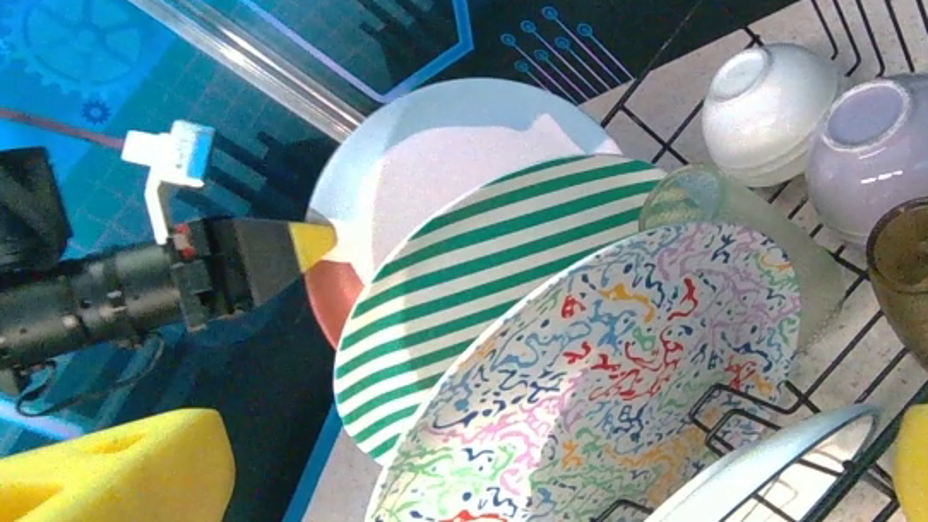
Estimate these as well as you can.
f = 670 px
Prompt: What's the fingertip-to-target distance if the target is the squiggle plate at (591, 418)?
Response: roughly 220 millimetres

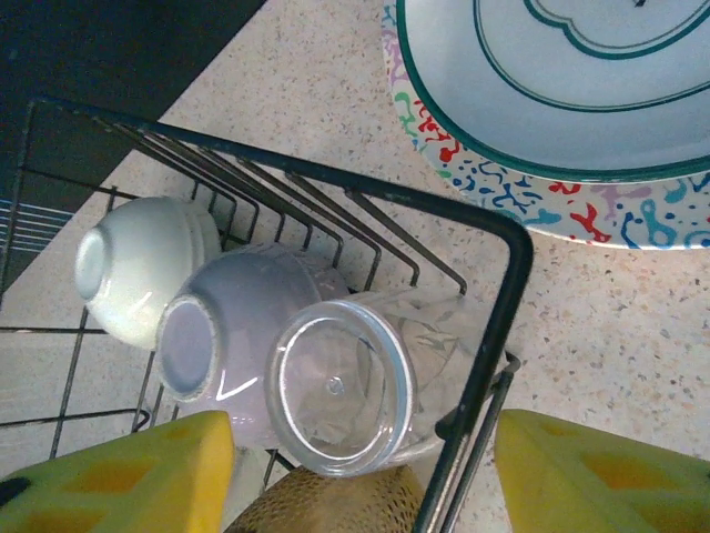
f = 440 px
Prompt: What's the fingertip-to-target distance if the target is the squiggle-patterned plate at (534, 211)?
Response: roughly 130 millimetres

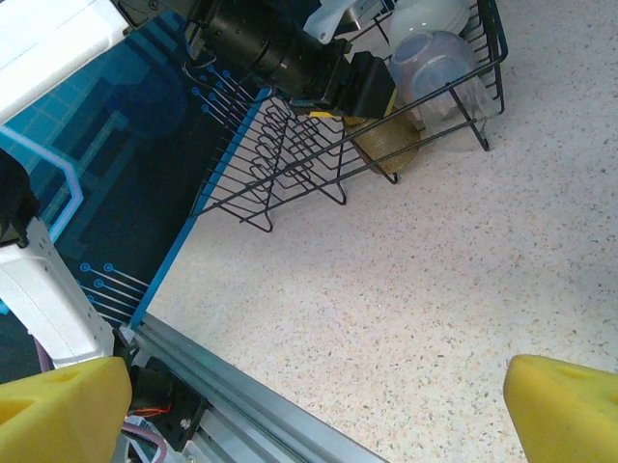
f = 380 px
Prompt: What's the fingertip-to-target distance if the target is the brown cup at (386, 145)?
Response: roughly 358 millimetres

